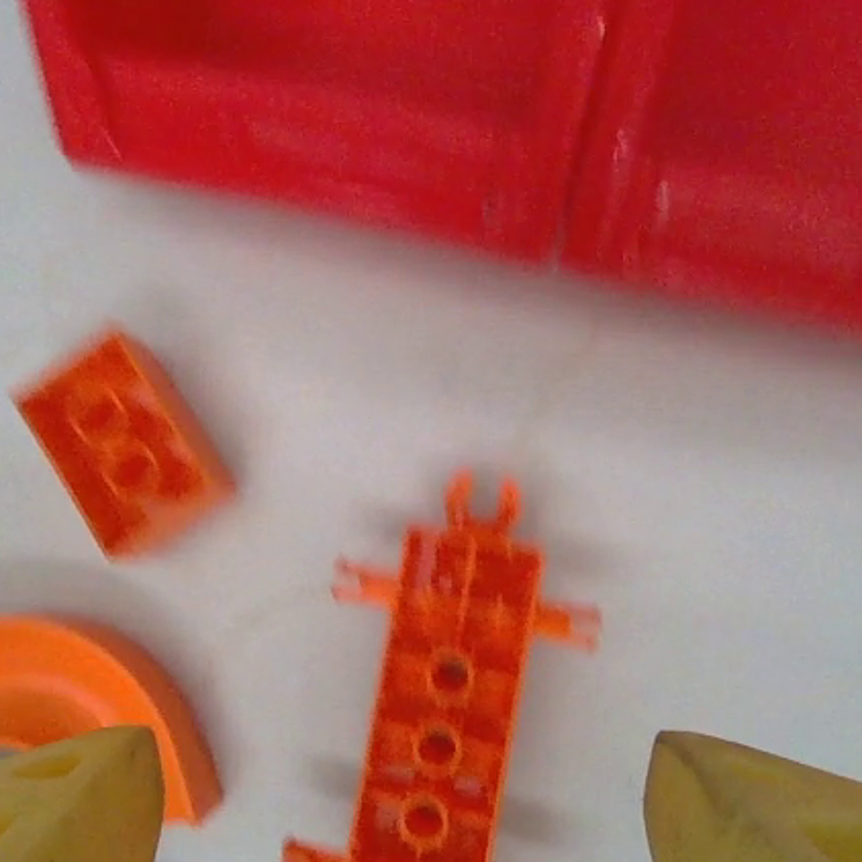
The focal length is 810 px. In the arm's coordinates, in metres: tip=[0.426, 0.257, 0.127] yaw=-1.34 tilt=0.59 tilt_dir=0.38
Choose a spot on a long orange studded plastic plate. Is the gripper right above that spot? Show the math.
Long orange studded plastic plate: pixel (450, 628)
Spot straight below the gripper: (442, 678)
Gap right in the image ≈ 0.002 m
Gap up in the image ≈ 0.011 m
Image right, in the arm's axes = (cos(yaw), sin(yaw)) = (cos(-1.34), sin(-1.34)) = (0.229, -0.973)
Image up, in the arm's axes = (-sin(yaw), cos(yaw)) = (0.973, 0.229)
Move = gap right · image right + gap up · image up = 0.002 · (0.229, -0.973) + 0.011 · (0.973, 0.229) = (0.011, 0.001) m
Target = tip + move = (0.426, 0.257) + (0.011, 0.001) = (0.437, 0.258) m
Length of the move = √(0.011² + 0.001²) = 0.011 m
Lined up (within 0.02 m)? 0.011 < 0.02, so yes
